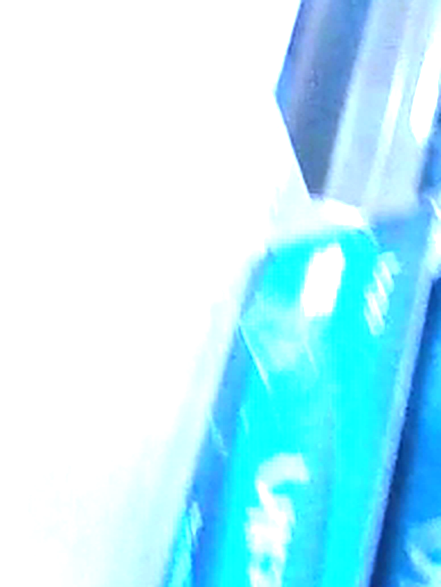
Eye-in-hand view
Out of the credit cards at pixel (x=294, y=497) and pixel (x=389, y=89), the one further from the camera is pixel (x=389, y=89).
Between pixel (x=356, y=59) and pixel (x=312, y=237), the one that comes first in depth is pixel (x=312, y=237).
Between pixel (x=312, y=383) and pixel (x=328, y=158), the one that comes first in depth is pixel (x=312, y=383).
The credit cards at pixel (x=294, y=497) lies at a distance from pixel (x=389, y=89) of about 0.105 metres.
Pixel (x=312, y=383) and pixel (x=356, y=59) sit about 0.089 metres from each other.
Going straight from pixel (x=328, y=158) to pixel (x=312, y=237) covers 0.032 metres.
